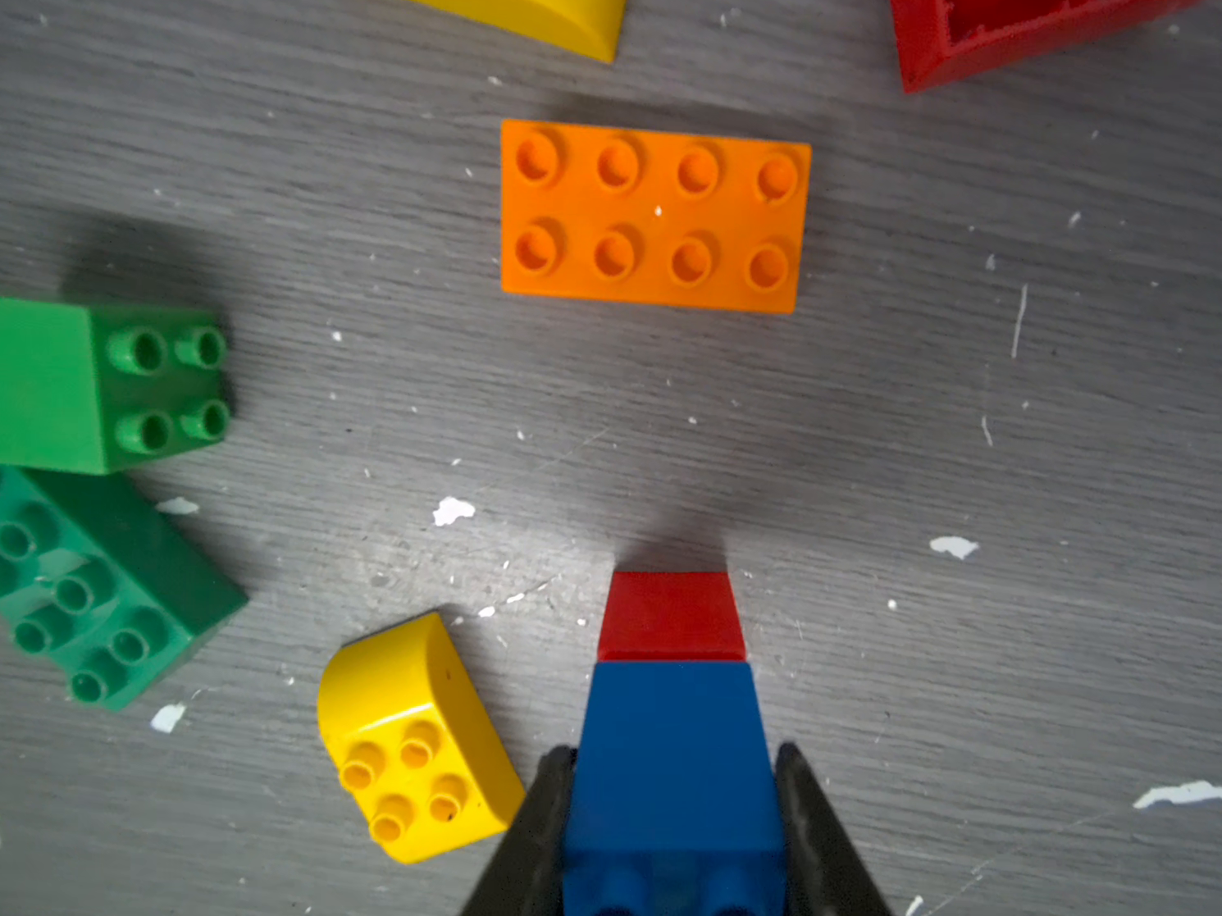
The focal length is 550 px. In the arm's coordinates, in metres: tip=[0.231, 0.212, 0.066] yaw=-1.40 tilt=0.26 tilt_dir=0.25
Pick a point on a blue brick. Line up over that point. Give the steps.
Blue brick: pixel (676, 805)
Going straight down, the gripper lands at: (683, 772)
Gap right in the image ≈ -0.001 m
Gap up in the image ≈ 0.005 m (measured parallel to the ground, though from here the point appears below the landing spot)
Image right, in the arm's axes = (cos(yaw), sin(yaw)) = (cos(-1.40), sin(-1.40)) = (0.170, -0.985)
Image up, in the arm's axes = (-sin(yaw), cos(yaw)) = (0.985, 0.170)
Move = gap right * image right + gap up * image up = -0.001 * (0.170, -0.985) + 0.005 * (0.985, 0.170) = (0.005, 0.002) m
Target = tip + move = (0.231, 0.212) + (0.005, 0.002) = (0.236, 0.214) m
Length of the move = sqrt(0.005^2 + 0.002^2) = 0.005 m
Lined up before the move (within 0.02 m)? 0.005 < 0.02, so yes
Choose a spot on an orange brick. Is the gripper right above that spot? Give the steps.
Orange brick: pixel (654, 214)
Going straight down, the gripper lands at: (683, 772)
Gap right in the image ≈ -0.007 m
Gap up in the image ≈ 0.090 m
Image right, in the arm's axes = (cos(yaw), sin(yaw)) = (cos(-1.40), sin(-1.40)) = (0.170, -0.985)
Image up, in the arm's axes = (-sin(yaw), cos(yaw)) = (0.985, 0.170)
Move = gap right * image right + gap up * image up = -0.007 * (0.170, -0.985) + 0.090 * (0.985, 0.170) = (0.087, 0.022) m
Target = tip + move = (0.231, 0.212) + (0.087, 0.022) = (0.318, 0.234) m
Length of the move = sqrt(0.087^2 + 0.022^2) = 0.090 m
Lined up (within 0.02 m)? 0.090 >= 0.02, so no
